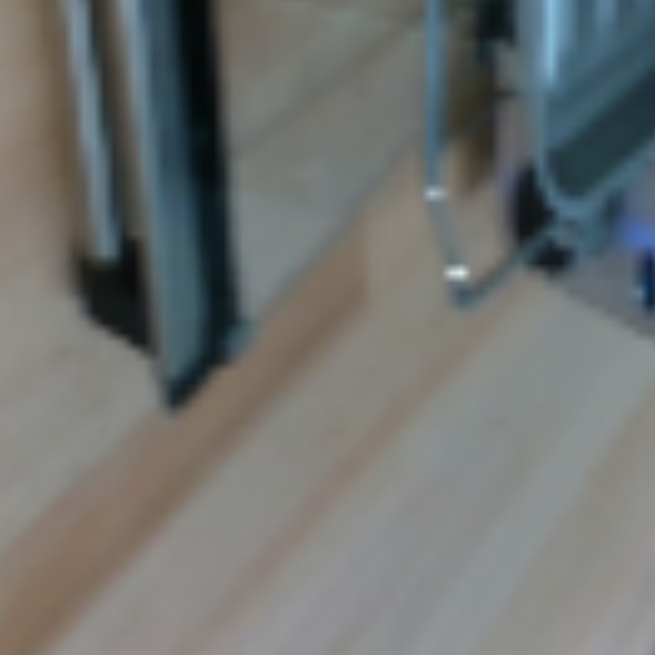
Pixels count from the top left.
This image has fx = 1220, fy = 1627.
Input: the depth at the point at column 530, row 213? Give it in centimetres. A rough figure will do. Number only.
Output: 44
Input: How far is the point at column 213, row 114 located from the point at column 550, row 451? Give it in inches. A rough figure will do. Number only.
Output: 13
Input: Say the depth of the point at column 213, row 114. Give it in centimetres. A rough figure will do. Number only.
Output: 34
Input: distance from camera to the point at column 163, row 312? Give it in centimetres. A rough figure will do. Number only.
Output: 33
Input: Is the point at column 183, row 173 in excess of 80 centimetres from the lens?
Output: no
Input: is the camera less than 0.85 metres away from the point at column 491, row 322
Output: yes
